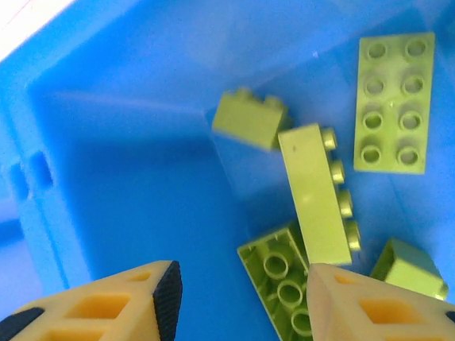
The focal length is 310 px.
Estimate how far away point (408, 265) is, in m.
0.132
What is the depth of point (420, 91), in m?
0.141
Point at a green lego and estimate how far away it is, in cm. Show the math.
Location: (395, 65)
Edges: (390, 172), (397, 35)
Span in pixels = sqrt((397 - 390)^2 + (172 - 35)^2) = 137 px
Physical span: about 6.4 cm
Depth = focal length * physical span / span in pixels = 310 * 6.4 / 137 = 14.5 cm
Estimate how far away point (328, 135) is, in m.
0.142
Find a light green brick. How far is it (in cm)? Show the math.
Location: (249, 120)
Edges: (245, 142), (260, 100)
Span in pixels = sqrt((260 - 245)^2 + (142 - 100)^2) = 45 px
Physical span: about 2.2 cm
Depth = focal length * physical span / span in pixels = 310 * 2.2 / 45 = 15.2 cm
